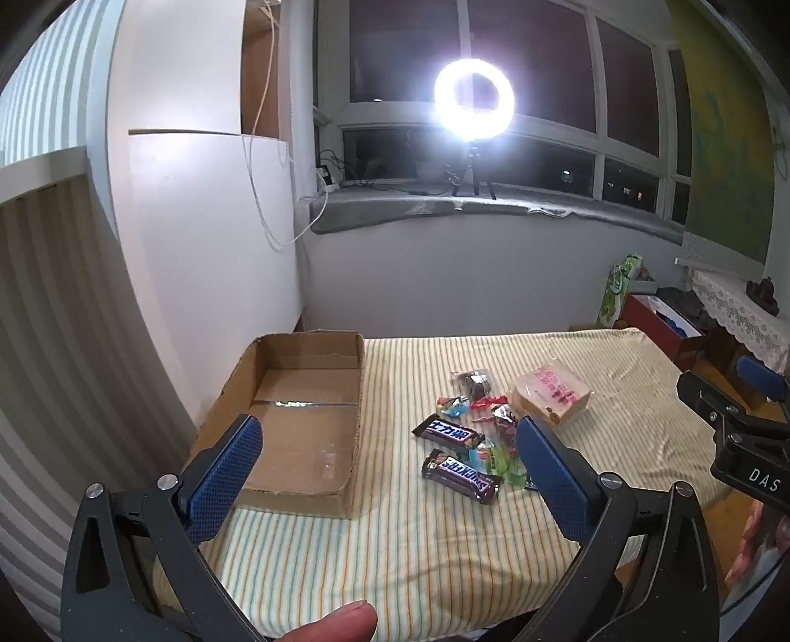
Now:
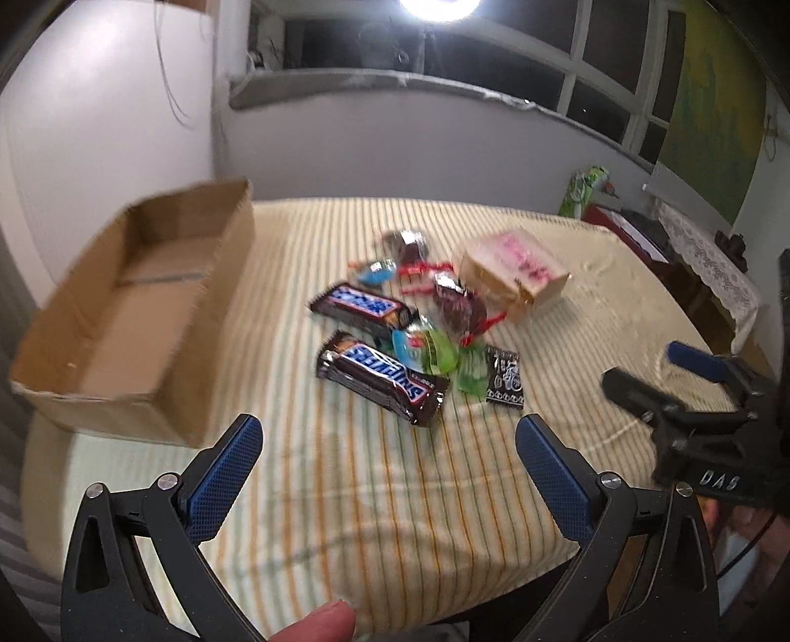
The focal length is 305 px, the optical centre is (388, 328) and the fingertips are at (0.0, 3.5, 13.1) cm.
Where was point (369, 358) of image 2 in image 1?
[456, 467]
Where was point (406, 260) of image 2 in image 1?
[475, 397]
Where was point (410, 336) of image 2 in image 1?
[479, 452]
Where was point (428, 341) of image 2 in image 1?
[490, 455]
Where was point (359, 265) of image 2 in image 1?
[444, 401]
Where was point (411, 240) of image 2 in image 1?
[478, 380]
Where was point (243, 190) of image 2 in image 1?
[357, 340]
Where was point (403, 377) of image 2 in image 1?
[475, 477]
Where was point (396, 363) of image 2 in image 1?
[471, 469]
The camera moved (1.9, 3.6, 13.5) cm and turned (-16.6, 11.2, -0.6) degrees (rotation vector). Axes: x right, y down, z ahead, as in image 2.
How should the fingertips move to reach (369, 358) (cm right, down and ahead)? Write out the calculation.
Same point in image 1: (456, 467)
Lens distortion: too large to triangulate
Depth by eye: about 18.2 cm
Right of the camera = (x - centre x) * depth / focal length = (369 - 388) * 18.2 / 305 = -1.1 cm
Down from the camera = (y - centre y) * depth / focal length = (358 - 328) * 18.2 / 305 = 1.8 cm
From the fingertips = (right, down, depth) - fingertips = (-1.1, 1.8, 18.2) - (0.0, 3.5, 13.1) = (-1.1, -1.7, 5.1) cm
Between the fingers? no
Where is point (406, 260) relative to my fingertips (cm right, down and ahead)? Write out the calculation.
Same point in image 1: (475, 397)
Lens distortion: too large to triangulate
Depth by eye: about 26.8 cm
Right of the camera = (x - centre x) * depth / focal length = (406 - 388) * 26.8 / 305 = 1.6 cm
Down from the camera = (y - centre y) * depth / focal length = (260 - 328) * 26.8 / 305 = -6.0 cm
From the fingertips = (right, down, depth) - fingertips = (1.6, -6.0, 26.8) - (0.0, 3.5, 13.1) = (1.6, -9.5, 13.7) cm
Between the fingers? no
